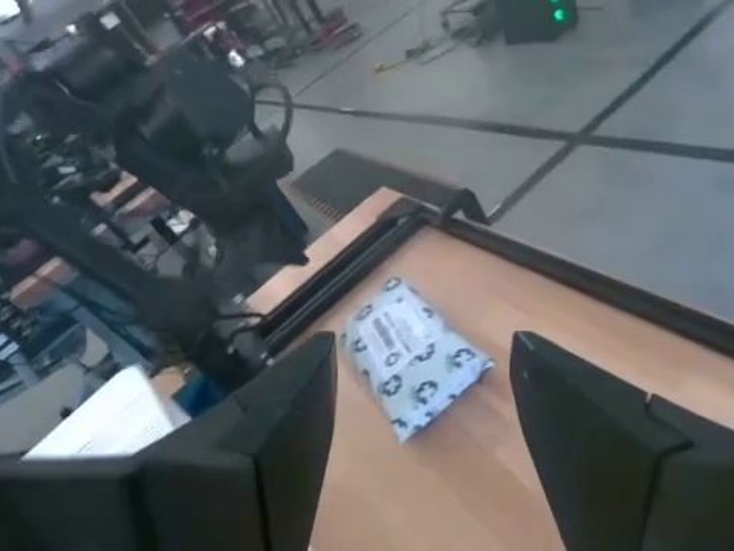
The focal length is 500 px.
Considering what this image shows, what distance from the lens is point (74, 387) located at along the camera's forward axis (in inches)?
97.81

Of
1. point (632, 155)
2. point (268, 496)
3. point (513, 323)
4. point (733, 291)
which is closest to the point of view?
point (268, 496)

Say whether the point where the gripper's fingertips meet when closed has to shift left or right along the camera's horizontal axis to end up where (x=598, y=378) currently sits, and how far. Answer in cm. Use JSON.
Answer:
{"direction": "right", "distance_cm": 2.3}

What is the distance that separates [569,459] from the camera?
0.259 ft

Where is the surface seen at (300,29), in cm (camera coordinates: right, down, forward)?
(-72.2, -267.8, 542.6)

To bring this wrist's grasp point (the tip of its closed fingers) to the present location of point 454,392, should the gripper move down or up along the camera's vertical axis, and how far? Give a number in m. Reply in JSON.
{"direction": "down", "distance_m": 0.096}

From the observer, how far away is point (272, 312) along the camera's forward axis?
0.76 meters

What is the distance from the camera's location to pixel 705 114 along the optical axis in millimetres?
1905

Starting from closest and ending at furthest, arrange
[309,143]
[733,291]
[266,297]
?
[266,297], [733,291], [309,143]

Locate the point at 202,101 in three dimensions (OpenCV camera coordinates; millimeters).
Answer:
(-128, -135, 390)

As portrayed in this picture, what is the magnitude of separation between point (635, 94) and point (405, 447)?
2343 mm

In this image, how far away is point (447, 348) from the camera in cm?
49.3

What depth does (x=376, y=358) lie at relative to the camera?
0.54 meters

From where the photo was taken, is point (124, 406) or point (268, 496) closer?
point (268, 496)

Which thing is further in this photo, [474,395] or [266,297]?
[266,297]

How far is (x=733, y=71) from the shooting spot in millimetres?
2018

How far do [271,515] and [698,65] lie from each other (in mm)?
2759

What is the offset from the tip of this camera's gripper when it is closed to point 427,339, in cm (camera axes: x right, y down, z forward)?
(4.8, 4.7, 40.5)

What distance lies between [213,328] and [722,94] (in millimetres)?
2235

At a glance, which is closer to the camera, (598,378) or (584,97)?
(598,378)

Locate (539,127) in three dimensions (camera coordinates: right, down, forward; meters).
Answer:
(0.849, -0.727, 2.414)

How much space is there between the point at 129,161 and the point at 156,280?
221mm

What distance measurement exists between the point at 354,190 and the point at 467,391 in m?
2.37

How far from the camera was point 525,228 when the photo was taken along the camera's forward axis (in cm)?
190.8

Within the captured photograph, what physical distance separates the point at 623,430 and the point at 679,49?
2.91 meters

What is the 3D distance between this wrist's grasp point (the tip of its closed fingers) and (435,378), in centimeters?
38.4

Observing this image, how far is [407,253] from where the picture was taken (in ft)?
2.38
